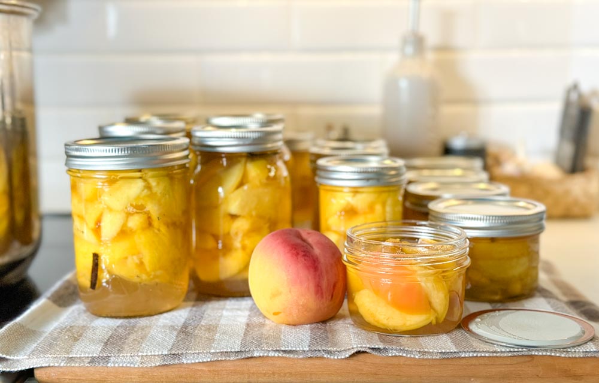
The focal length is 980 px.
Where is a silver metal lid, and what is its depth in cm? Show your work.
Position in the image: (528, 328)
Edge pixels: (462, 323), (593, 332)
Span in the image = sqrt((593 - 462)**2 + (332 - 323)**2) = 131 px
Physical span ~ 8.8 cm
Depth = focal length * physical span / span in the image = 980 * 8.8 / 131 = 65.8 cm
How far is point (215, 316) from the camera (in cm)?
69.5
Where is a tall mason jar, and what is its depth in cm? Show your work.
Position in the image: (236, 201)
Edge pixels: (220, 295), (248, 127)
Span in the image = sqrt((248 - 220)**2 + (295 - 127)**2) = 170 px
Physical span ~ 12.6 cm
Depth = focal length * physical span / span in the image = 980 * 12.6 / 170 = 72.6 cm
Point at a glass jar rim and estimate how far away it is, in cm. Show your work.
Position in the image: (407, 231)
Edge pixels: (345, 244), (468, 244)
Span in the image = 468 - 345 = 123 px
Physical span ~ 8.4 cm
Depth = focal length * physical span / span in the image = 980 * 8.4 / 123 = 66.9 cm
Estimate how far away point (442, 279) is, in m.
0.650
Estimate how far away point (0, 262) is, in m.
0.751
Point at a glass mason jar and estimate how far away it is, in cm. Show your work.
Position in the image: (131, 223)
Edge pixels: (127, 137), (135, 315)
Span in the image = sqrt((135 - 127)**2 + (315 - 137)**2) = 178 px
Physical span ~ 12.4 cm
Depth = focal length * physical span / span in the image = 980 * 12.4 / 178 = 68.3 cm
